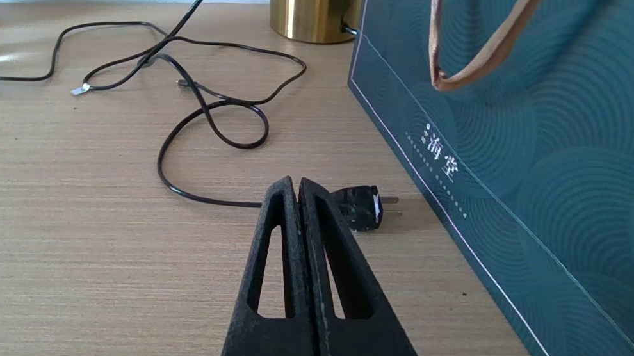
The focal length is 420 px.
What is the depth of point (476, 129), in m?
0.24
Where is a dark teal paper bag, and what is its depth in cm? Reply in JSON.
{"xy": [523, 166], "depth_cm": 21.3}
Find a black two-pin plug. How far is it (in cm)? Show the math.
Position in the image: (363, 208)
Opposite edges: (354, 186), (364, 231)
Size in pixels = sqrt((364 - 354)**2 + (231 - 186)**2) = 46 px
True size ~ 3.2 cm
Distance = focal length * true size / size in pixels = 420 * 3.2 / 46 = 29.2 cm
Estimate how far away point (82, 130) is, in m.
0.37
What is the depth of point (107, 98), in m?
0.41
